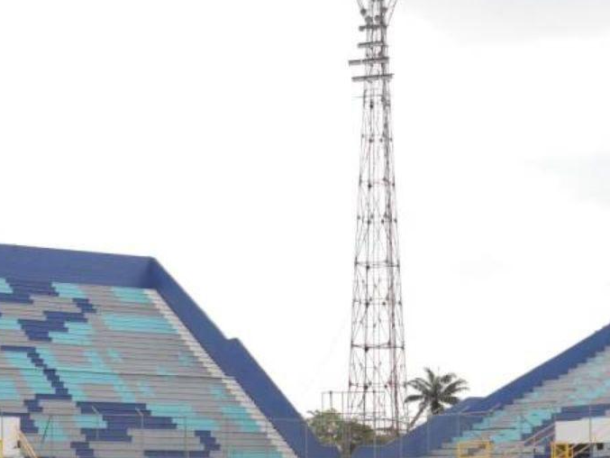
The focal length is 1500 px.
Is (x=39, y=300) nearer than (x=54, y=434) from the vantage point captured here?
No

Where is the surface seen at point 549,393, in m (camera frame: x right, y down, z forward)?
(9.17, 6.18, 55.84)

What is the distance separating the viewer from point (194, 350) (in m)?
60.2

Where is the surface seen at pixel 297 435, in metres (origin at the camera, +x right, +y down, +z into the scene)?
(-0.27, 7.61, 55.02)

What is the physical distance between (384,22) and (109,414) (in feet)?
65.4

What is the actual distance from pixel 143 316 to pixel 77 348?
529 centimetres

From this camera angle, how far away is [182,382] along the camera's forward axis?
57.1 metres

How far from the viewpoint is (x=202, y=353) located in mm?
60161

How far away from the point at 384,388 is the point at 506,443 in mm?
9551

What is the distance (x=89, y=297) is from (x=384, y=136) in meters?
13.6

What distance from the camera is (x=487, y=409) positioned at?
5559cm

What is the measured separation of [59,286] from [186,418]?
1004 centimetres

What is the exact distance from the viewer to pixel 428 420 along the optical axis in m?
53.2

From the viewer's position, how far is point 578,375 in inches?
2253

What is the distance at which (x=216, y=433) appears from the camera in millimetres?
53752

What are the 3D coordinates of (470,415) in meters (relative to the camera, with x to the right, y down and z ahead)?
(5.91, 6.63, 53.07)

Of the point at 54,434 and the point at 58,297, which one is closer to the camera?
the point at 54,434

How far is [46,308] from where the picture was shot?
193 feet

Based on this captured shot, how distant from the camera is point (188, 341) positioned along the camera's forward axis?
6082 cm

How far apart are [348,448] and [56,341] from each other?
38.4 feet
